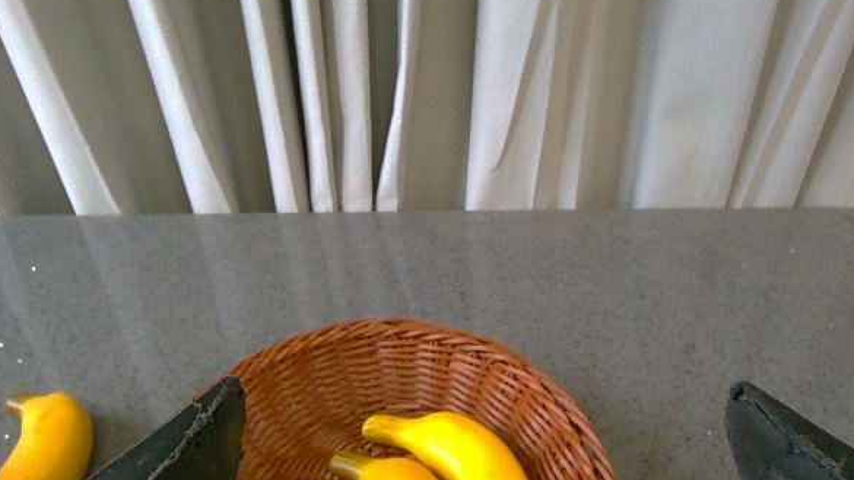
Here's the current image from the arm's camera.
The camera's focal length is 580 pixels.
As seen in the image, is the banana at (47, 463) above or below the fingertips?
below
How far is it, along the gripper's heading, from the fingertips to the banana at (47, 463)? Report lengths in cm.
15.5 cm
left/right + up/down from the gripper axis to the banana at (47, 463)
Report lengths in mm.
235 mm to the left and 196 mm down
